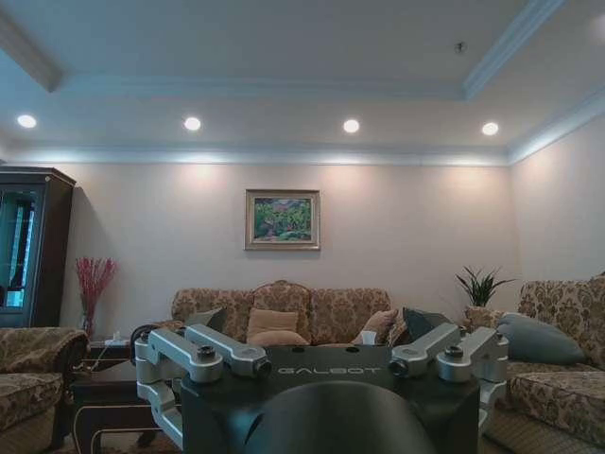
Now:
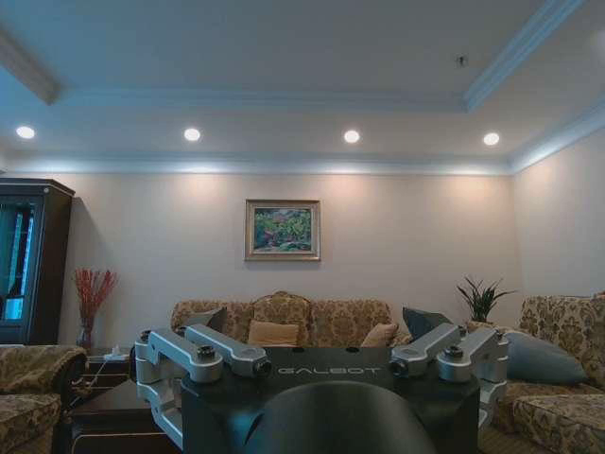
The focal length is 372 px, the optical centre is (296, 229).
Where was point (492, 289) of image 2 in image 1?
[490, 278]
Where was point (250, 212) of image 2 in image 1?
[250, 202]
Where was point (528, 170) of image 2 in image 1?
[527, 160]
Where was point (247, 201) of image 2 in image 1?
[247, 191]
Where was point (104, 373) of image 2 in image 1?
[105, 358]
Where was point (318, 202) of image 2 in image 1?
[317, 192]
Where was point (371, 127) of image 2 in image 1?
[369, 117]
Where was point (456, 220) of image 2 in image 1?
[455, 210]
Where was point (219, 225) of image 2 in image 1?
[219, 215]
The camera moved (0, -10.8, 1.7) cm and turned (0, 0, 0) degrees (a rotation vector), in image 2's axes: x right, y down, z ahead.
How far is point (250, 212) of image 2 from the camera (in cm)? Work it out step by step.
Match in image 1: (250, 202)
Lens distortion: small
Without the rotation = (250, 202) rotated by (0, 0, 0) degrees = (250, 202)
Shift in y = 202 - 212 = -10 px
Pixels from centre = 202 - 229 = -27 px
Depth = (focal length × move down - pixels from centre × move ahead) / shift = (372 × (-10.8) - (-27) × 1.7) / (-10) = (-4017.6 - (-45.9)) / (-10) = -3971.7 / (-10) = 397.2 cm
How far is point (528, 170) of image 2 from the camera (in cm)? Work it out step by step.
Match in image 1: (527, 160)
Lens distortion: small
Without the rotation = (527, 160) rotated by (0, 0, 0) degrees = (527, 160)
Shift in y = 160 - 170 = -10 px
Pixels from centre = 160 - 229 = -69 px
Depth = (focal length × move down - pixels from centre × move ahead) / shift = (372 × (-10.8) - (-69) × 1.7) / (-10) = (-4017.6 - (-117.3)) / (-10) = -3900.3 / (-10) = 390.0 cm
